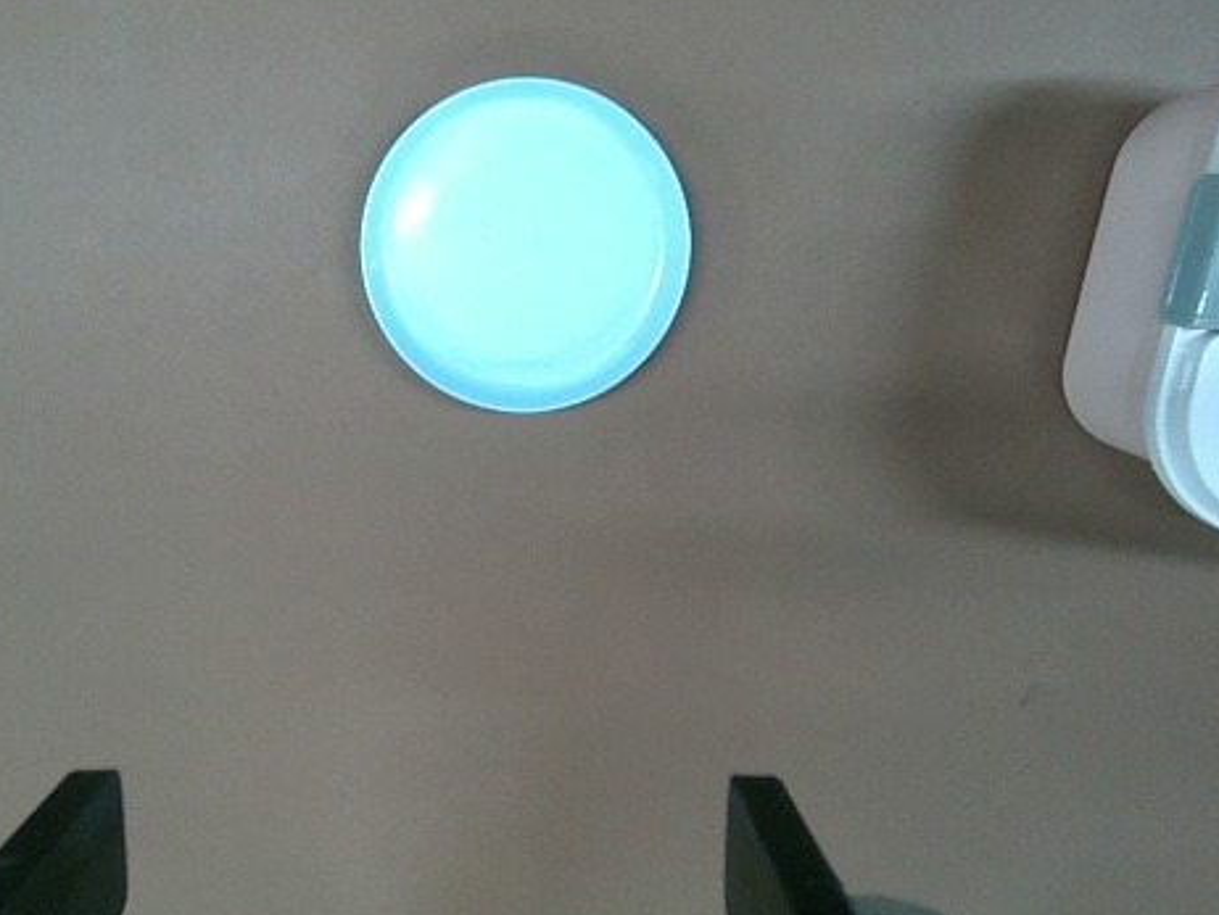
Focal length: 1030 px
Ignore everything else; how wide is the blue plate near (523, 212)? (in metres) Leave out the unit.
0.185
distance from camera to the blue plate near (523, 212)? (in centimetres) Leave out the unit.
58.6
